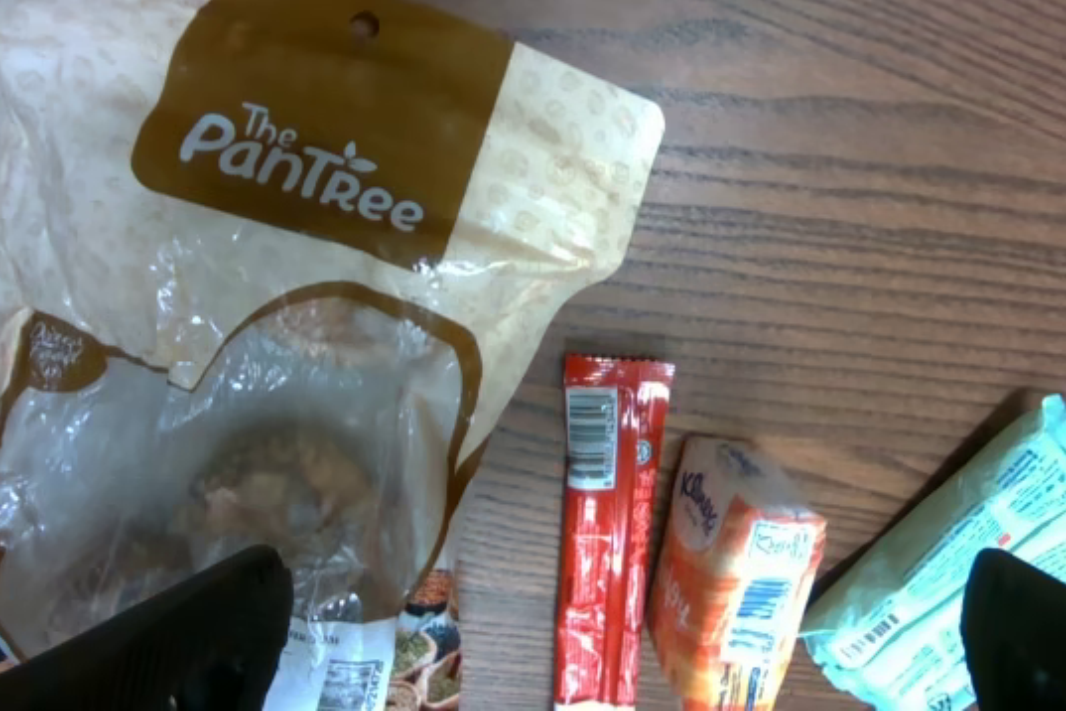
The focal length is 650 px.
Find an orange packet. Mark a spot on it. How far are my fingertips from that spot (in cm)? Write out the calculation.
Where the fingertips would meet: at (612, 583), depth ≈ 9.5 cm
Orange packet: at (743, 549), depth ≈ 17.1 cm
Ahead = object depth − fingertip depth = 17.1 − 9.5 = 7.6 cm
Right of the fingertips ≈ 3.4 cm
Down from the fingertips ≈ 1.8 cm
Straight-line distance = √(ahead² + right² + down²) = √(7.6² + 3.4² + 1.8²) = 8.5 cm
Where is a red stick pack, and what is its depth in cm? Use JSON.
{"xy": [614, 390], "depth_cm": 19.6}
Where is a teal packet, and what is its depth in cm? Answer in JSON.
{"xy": [1029, 503], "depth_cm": 22.4}
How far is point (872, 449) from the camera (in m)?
0.234
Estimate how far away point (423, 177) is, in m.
0.155
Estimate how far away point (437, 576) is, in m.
0.187
